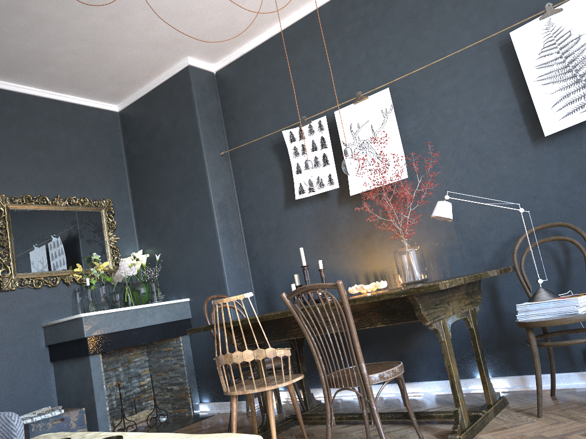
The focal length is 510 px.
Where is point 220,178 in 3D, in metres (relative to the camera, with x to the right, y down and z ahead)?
(-0.63, -0.42, 4.38)

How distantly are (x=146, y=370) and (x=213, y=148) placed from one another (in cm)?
208

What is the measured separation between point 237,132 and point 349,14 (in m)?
1.37

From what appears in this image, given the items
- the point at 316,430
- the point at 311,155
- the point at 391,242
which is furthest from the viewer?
the point at 311,155

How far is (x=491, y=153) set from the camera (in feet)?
10.3

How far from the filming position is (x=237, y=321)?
274cm

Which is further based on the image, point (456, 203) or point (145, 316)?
point (145, 316)

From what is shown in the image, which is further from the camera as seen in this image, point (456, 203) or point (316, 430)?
point (456, 203)

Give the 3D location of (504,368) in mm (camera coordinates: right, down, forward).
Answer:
(1287, 858, 3087)

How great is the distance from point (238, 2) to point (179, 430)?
3.20m

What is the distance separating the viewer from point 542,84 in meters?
2.87

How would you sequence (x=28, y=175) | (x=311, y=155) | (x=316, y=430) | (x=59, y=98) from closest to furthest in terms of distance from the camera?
(x=316, y=430) → (x=311, y=155) → (x=28, y=175) → (x=59, y=98)

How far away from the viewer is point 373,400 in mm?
2079

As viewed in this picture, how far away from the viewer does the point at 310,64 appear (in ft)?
13.1

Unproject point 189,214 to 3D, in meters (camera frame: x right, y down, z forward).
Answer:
(-0.90, -0.12, 4.42)

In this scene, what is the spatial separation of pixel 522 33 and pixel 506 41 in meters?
0.15

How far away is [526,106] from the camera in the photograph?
9.87 ft

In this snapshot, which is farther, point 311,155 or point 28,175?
point 28,175

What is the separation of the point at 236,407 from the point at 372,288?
1.13 metres

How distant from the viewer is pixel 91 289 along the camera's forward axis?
420 cm

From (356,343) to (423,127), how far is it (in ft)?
6.07

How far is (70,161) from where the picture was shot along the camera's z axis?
454 centimetres

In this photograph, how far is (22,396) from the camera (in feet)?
12.4
